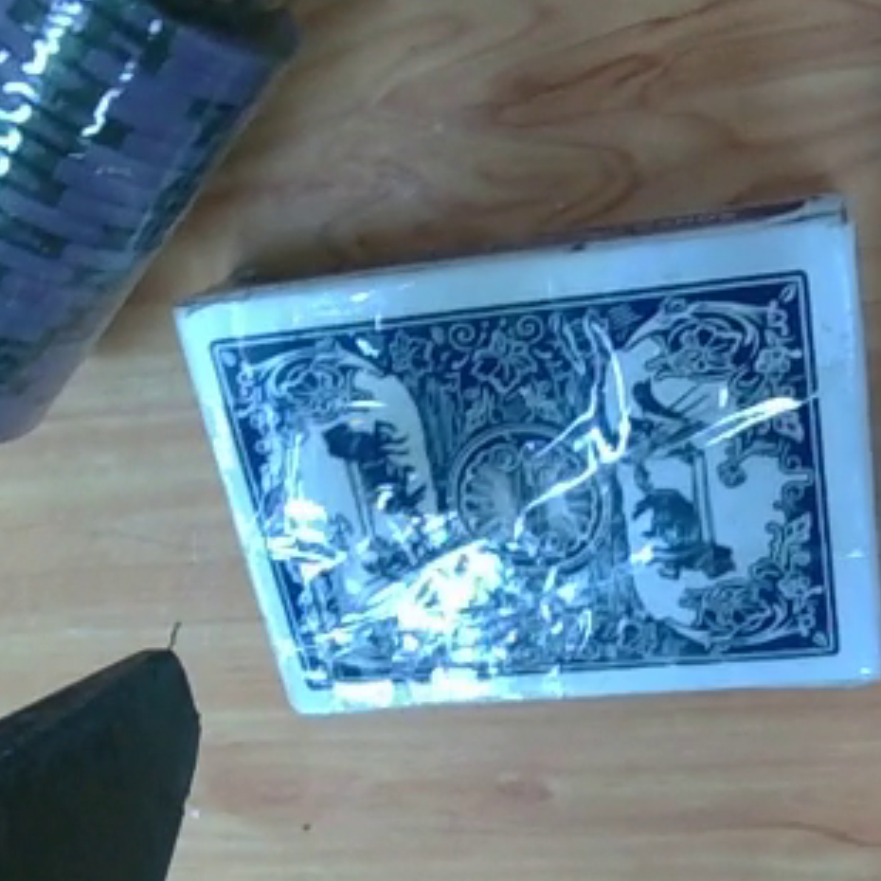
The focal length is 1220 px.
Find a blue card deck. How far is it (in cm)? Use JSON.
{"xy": [544, 456], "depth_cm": 16.4}
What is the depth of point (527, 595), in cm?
17.3
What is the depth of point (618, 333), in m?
0.155
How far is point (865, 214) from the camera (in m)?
0.162
